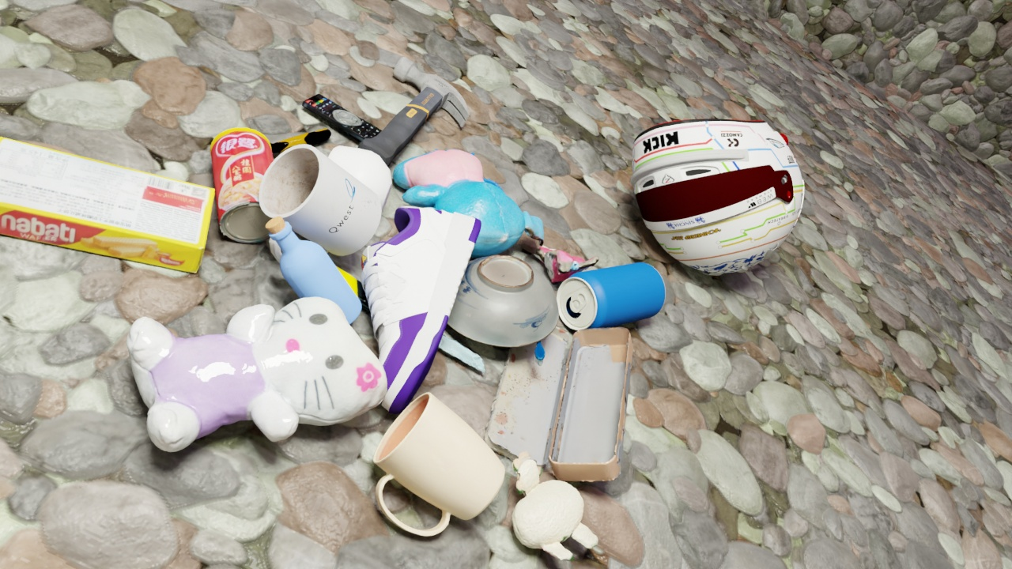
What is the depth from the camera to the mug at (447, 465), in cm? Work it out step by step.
Edge pixels: (388, 427), (477, 516)
Actual size across the view: about 11.6 cm
Size in pixels = sqrt((477 - 388)^2 + (516 - 427)^2) = 126 px
Focal length: about 730 px
Depth = focal length * actual size / size in pixels = 730 * 11.6 / 126 = 67.2 cm
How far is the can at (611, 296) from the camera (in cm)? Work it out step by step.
Edge pixels: (557, 305), (665, 288)
Actual size across the view: about 14.7 cm
Size in pixels = sqrt((665 - 557)^2 + (305 - 288)^2) = 109 px
Depth = focal length * actual size / size in pixels = 730 * 14.7 / 109 = 98.4 cm
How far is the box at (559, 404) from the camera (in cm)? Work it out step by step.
Edge pixels: (559, 328), (559, 479)
Actual size across the view: about 17.4 cm
Size in pixels = 479 - 328 = 151 px
Depth = focal length * actual size / size in pixels = 730 * 17.4 / 151 = 84.1 cm
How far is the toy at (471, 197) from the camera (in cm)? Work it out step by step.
Edge pixels: (407, 159), (513, 246)
Actual size across the view: about 18.0 cm
Size in pixels = sqrt((513 - 407)^2 + (246 - 159)^2) = 137 px
Depth = focal length * actual size / size in pixels = 730 * 18.0 / 137 = 95.9 cm
